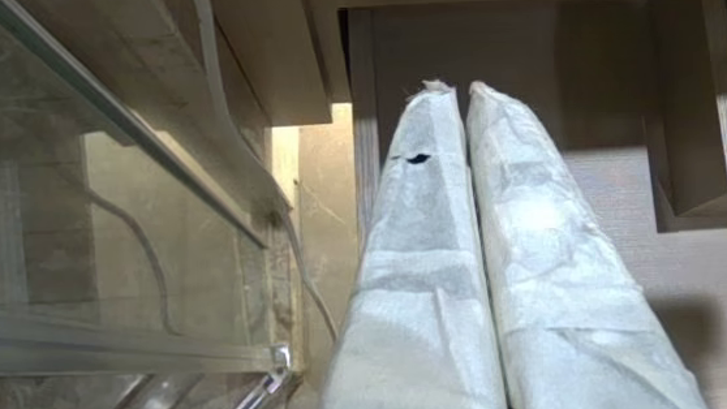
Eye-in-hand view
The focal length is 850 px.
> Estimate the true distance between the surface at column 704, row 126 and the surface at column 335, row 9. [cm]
Approximately 22.4 centimeters.
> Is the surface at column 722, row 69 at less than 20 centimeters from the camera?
No
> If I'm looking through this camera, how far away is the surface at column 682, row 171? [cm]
Depth: 51.5 centimeters.
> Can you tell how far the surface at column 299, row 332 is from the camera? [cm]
70.8 centimeters, roughly.
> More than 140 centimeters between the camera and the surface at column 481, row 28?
No
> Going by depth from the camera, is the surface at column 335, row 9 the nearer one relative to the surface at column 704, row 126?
Yes
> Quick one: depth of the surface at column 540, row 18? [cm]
The surface at column 540, row 18 sits about 56.0 centimeters away.
